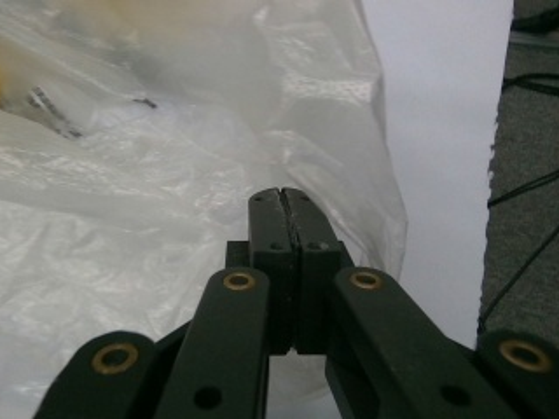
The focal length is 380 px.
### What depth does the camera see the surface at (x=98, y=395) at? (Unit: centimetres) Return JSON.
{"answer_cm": 4.9}

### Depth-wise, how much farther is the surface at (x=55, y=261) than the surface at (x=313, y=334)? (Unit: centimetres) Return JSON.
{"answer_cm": 4.3}

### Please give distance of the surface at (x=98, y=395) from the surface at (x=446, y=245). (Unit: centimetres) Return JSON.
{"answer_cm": 12.3}

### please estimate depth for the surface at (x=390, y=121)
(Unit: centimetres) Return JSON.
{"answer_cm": 16.1}

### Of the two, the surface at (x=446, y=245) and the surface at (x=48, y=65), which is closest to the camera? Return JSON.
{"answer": "surface at (x=446, y=245)"}

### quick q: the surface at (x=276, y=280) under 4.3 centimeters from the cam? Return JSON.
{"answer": false}

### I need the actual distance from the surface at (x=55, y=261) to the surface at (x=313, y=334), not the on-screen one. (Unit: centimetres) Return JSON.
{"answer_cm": 9.4}

